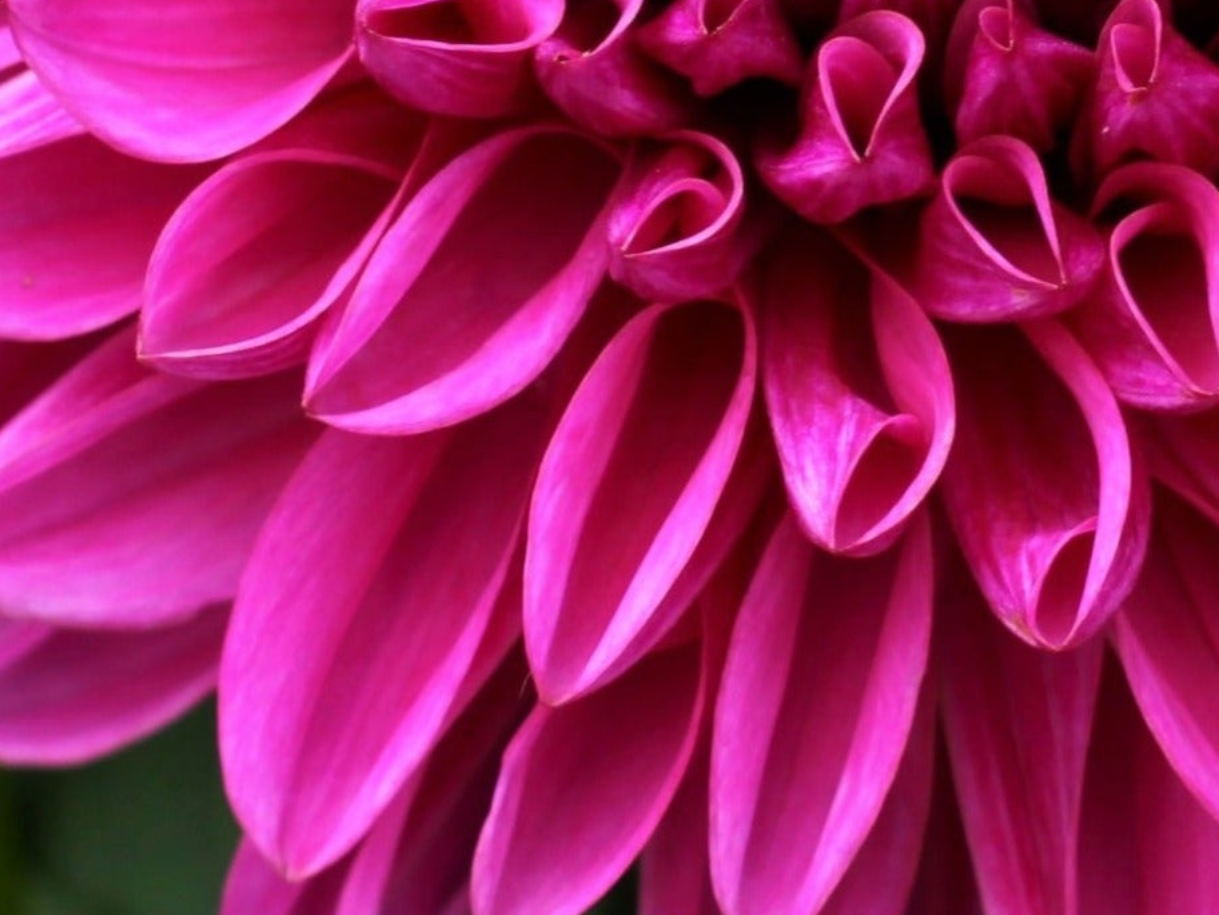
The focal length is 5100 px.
<question>Work out how far the pointed outer petal at column 1086, row 899 is from the camera's viewpoint.</question>
<answer>23 cm</answer>
<question>distance camera the dark pink petal at column 369, row 625</question>
<answer>23 cm</answer>
